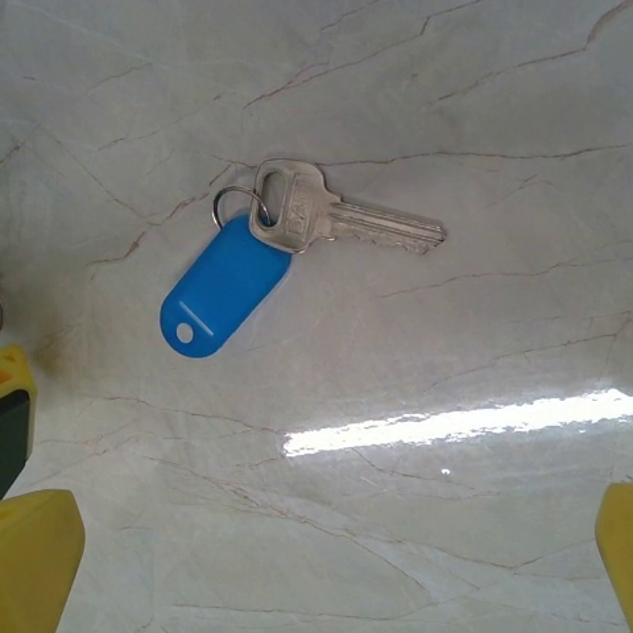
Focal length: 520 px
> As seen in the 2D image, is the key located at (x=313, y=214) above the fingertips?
yep
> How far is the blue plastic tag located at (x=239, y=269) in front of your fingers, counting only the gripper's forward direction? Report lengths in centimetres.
6.9
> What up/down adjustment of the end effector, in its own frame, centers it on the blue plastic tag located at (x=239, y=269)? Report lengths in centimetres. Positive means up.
2.0
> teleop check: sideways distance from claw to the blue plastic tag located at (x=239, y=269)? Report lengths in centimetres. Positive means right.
-2.7
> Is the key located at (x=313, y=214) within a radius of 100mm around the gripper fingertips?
yep
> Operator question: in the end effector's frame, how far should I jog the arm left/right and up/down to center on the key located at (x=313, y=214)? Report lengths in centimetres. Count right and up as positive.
(-0.6, 3.7)
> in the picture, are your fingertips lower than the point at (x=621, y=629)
nope
